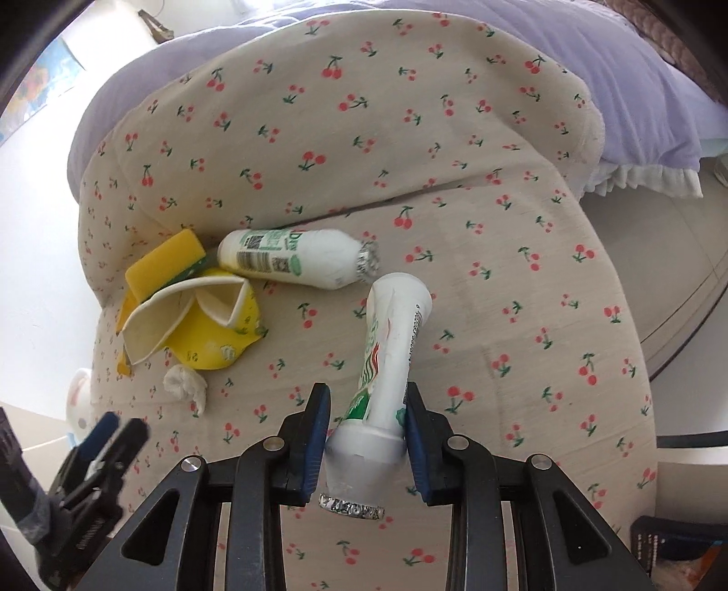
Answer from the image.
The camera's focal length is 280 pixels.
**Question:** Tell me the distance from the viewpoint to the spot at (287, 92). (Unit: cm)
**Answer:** Its depth is about 13cm.

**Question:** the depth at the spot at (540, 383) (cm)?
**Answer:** About 13cm from the camera.

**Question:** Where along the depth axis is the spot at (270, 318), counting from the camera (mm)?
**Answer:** Depth: 189mm.

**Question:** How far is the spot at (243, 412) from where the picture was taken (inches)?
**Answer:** It's about 7in away.

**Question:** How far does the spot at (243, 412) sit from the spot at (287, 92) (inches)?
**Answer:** Just about 8in.

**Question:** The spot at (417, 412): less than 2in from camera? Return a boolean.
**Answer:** False

